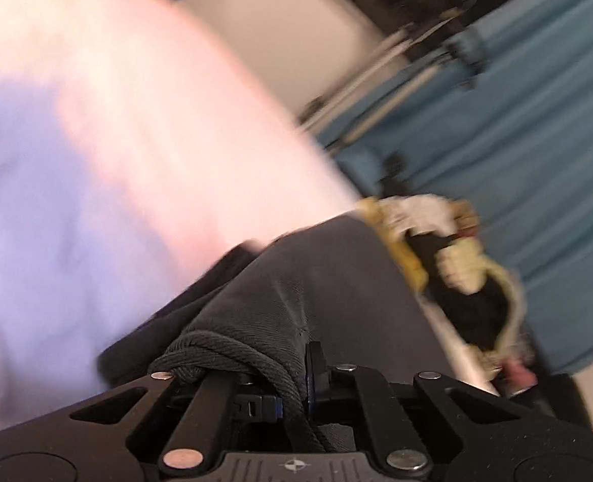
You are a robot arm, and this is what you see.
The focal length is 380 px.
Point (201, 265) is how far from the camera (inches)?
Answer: 10.2 in.
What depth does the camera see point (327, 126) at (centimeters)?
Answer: 122.4 cm.
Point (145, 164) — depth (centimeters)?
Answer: 26.9 cm.
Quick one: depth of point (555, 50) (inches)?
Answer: 42.2 in.
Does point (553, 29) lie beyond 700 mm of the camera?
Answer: Yes.
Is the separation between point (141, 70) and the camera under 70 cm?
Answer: Yes.
